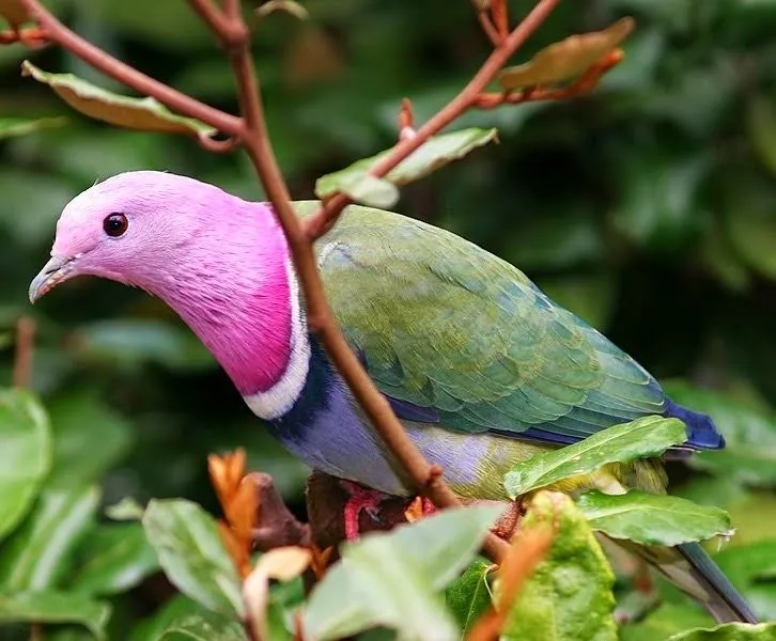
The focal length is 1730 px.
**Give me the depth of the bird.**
52 centimetres.

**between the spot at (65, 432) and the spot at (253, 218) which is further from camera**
The spot at (65, 432).

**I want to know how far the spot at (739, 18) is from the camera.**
72 centimetres.

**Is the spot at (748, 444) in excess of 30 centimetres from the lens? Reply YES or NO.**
YES.

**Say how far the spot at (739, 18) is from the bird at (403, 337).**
28 centimetres.

